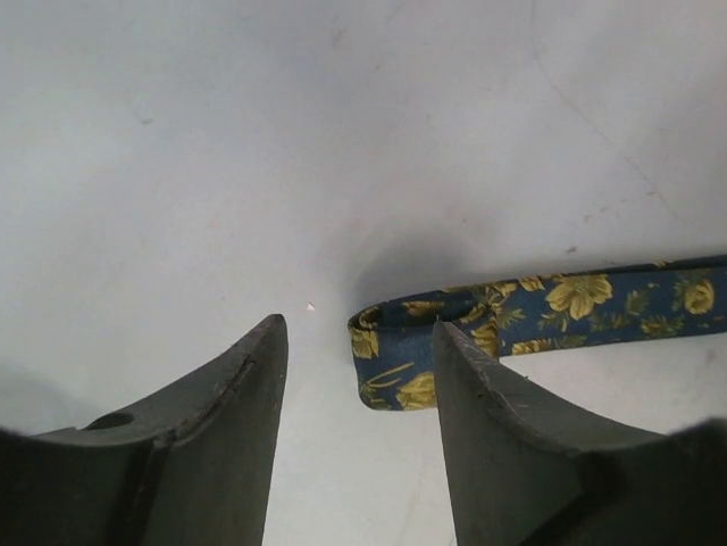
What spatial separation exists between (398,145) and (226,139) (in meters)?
0.082

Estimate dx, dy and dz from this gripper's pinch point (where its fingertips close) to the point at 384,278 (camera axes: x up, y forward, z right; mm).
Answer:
(15, 108, 14)

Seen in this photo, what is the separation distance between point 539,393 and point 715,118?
0.300 meters

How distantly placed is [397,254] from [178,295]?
0.110m

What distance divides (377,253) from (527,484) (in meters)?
0.196

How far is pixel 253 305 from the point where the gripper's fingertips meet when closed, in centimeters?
10.5

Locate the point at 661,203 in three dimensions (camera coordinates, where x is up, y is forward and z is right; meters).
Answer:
(0.043, 0.299, 0.184)

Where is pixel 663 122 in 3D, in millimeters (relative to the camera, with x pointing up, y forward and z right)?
(89, 286, 177)

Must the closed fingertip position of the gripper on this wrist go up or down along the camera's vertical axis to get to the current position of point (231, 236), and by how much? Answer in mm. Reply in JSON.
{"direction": "up", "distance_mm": 35}

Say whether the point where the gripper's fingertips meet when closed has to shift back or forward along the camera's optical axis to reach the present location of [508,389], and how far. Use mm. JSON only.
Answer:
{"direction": "back", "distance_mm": 59}

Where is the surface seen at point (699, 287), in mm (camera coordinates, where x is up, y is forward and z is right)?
(-9, 306, 212)

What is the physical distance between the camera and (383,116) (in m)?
0.238

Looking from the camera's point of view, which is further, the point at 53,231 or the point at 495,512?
the point at 53,231

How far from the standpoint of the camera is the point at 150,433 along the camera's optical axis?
65mm

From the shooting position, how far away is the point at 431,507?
302 mm

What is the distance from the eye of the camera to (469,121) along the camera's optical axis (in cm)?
25.1

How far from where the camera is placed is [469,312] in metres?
0.242

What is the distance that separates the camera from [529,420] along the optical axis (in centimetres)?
7.4

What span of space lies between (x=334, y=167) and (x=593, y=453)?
0.680 ft

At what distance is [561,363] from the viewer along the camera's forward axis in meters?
0.305

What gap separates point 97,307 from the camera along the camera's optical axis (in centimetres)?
22.1

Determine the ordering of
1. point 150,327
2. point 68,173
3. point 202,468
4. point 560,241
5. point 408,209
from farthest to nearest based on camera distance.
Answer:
point 560,241, point 408,209, point 150,327, point 68,173, point 202,468

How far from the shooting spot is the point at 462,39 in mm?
240

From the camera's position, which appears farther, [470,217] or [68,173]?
[470,217]

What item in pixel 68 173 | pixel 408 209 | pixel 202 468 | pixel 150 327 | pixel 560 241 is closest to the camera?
pixel 202 468

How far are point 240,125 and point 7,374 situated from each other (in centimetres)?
15.3

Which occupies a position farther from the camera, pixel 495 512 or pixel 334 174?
pixel 334 174
